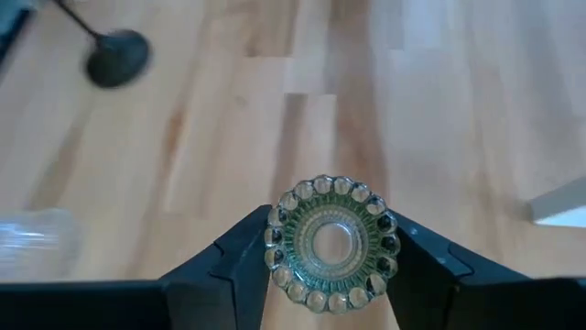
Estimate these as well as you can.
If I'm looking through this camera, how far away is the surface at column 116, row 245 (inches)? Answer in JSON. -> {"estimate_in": 8.9}
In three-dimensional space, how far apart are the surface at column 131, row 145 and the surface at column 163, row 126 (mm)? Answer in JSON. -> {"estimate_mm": 32}
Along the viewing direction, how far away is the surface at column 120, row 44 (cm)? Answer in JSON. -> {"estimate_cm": 28.5}
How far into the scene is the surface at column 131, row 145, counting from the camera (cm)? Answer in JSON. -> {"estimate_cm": 26.0}
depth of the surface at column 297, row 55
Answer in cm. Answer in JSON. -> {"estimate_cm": 27.2}
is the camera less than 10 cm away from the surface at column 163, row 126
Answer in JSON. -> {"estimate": false}
